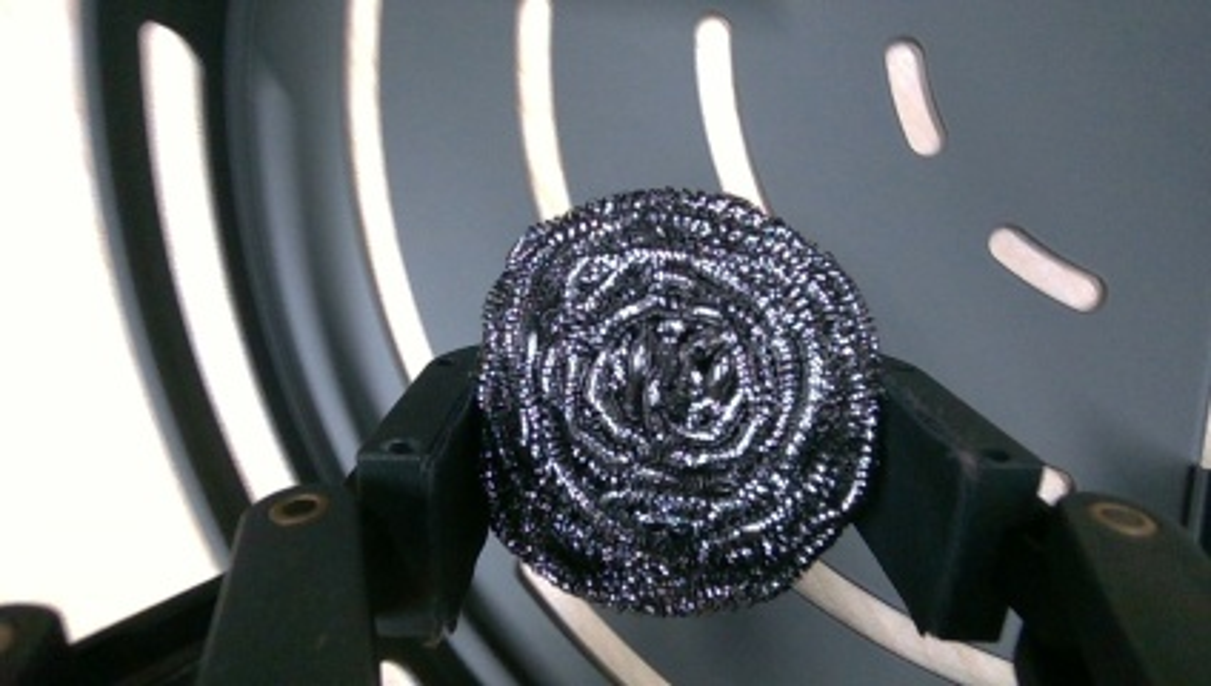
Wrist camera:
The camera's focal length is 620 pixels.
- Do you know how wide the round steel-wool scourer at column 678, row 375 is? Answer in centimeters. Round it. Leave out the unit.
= 5
